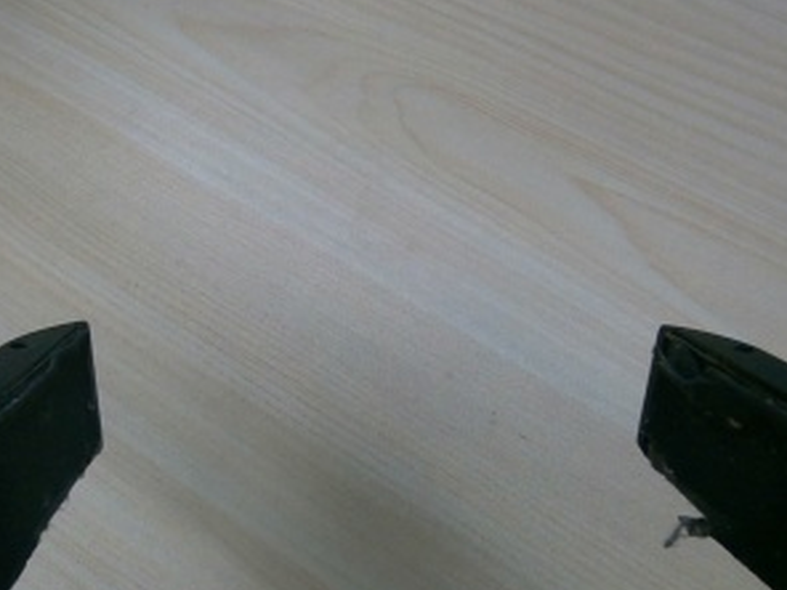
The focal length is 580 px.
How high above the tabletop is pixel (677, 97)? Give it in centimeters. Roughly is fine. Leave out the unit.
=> 0
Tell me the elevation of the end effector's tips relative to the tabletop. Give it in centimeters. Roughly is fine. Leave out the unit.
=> 6
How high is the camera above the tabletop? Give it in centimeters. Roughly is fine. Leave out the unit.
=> 17
